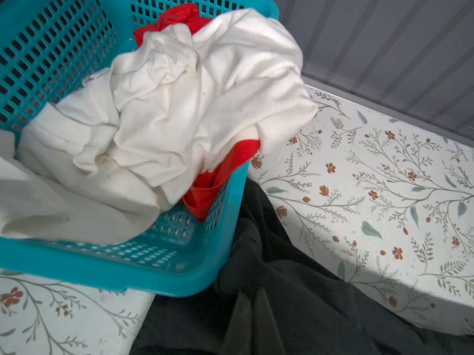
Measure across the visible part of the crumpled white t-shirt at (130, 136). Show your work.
Actual size ≈ 16.9 cm
Edge pixels: (97, 72), (168, 209)
Size in pixels = sqrt((168 - 97)^2 + (209 - 72)^2) = 154 px
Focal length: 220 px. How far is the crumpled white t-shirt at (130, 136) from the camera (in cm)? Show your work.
Depth = focal length * actual size / size in pixels = 220 * 16.9 / 154 = 24.1 cm
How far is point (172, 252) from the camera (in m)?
0.230
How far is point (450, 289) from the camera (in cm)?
29.5
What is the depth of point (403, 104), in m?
0.431
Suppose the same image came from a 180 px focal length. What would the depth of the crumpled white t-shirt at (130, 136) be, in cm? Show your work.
Depth = focal length * actual size / size in pixels = 180 * 16.9 / 154 = 19.8 cm
